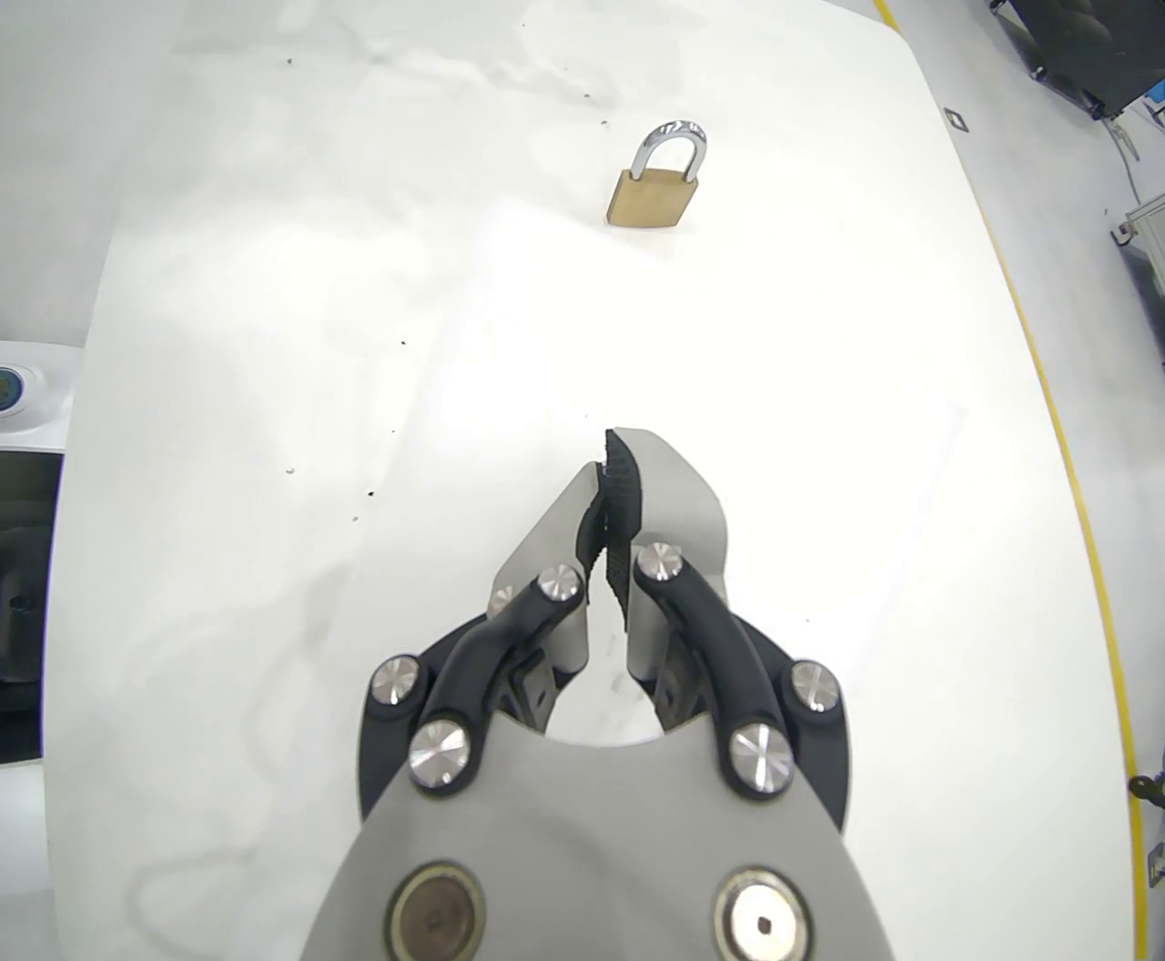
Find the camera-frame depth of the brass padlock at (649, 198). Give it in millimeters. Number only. 244
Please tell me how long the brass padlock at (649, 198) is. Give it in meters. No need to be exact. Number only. 0.06
